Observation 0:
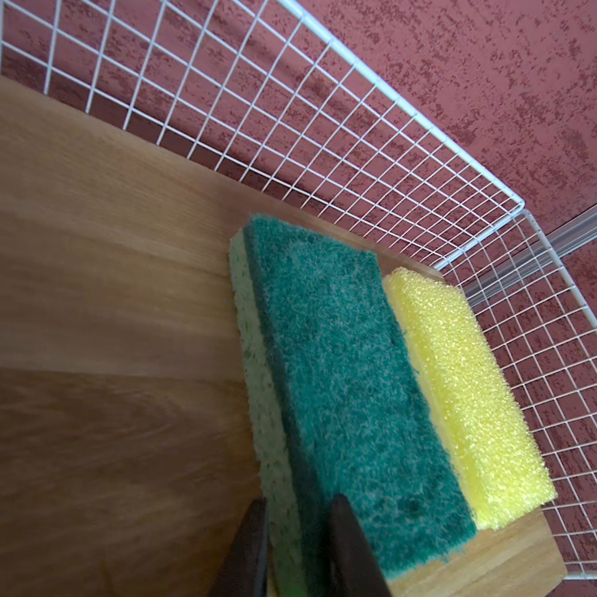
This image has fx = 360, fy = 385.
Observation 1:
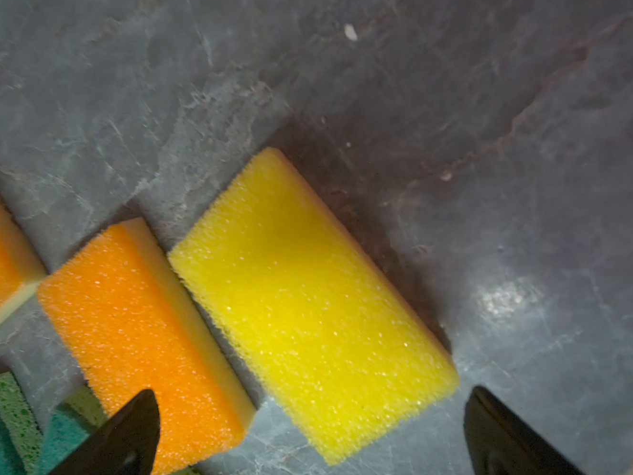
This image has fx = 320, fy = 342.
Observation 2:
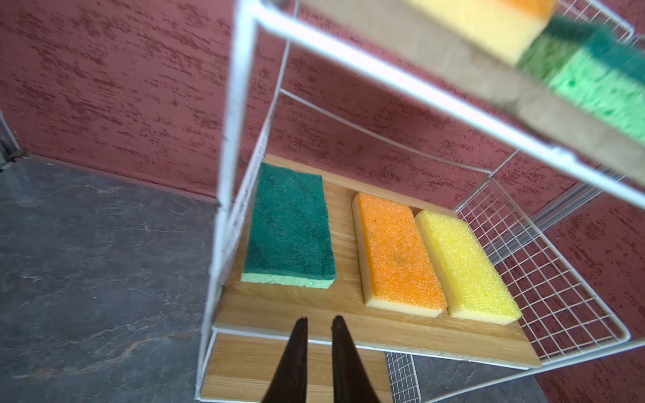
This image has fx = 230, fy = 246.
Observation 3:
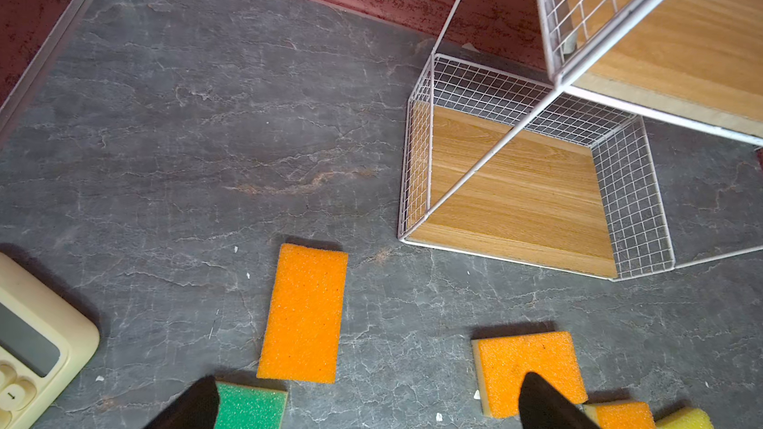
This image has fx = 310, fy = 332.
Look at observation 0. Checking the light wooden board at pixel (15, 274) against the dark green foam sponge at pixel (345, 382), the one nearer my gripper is the dark green foam sponge.
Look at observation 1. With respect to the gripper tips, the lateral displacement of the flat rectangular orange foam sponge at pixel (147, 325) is 76 mm left.
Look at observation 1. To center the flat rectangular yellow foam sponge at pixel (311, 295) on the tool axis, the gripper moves 3 mm right and 4 mm up.
